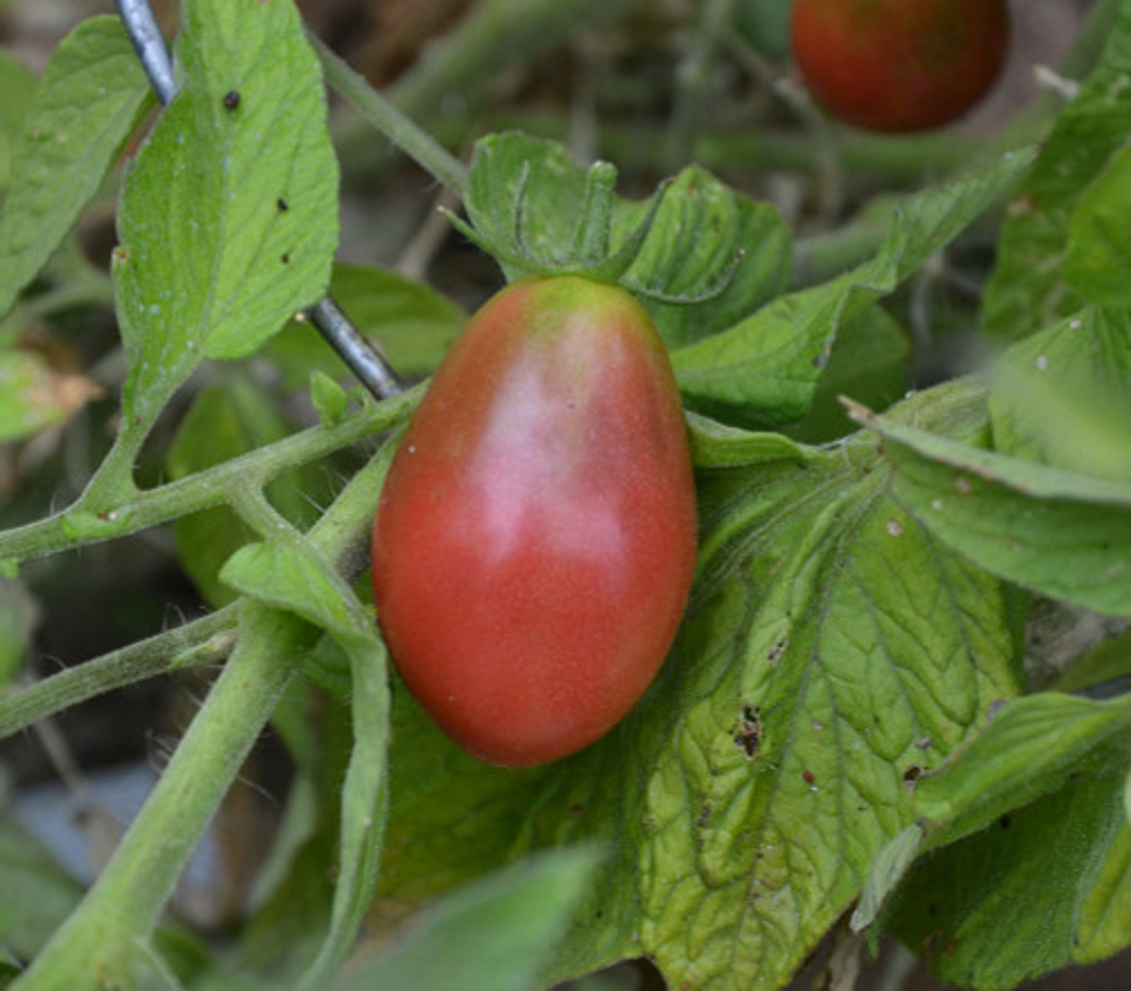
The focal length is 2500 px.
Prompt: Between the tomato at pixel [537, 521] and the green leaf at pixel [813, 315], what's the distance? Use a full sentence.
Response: In the real scene, the tomato at pixel [537, 521] and the green leaf at pixel [813, 315] are separated by 5.6 centimeters, point to point.

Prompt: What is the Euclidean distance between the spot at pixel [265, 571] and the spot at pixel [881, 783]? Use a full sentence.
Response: Between the spot at pixel [265, 571] and the spot at pixel [881, 783], the distance is 9.0 centimeters.

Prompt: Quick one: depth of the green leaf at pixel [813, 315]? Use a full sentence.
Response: Along the camera's viewing axis, the green leaf at pixel [813, 315] is 34.7 centimeters out.

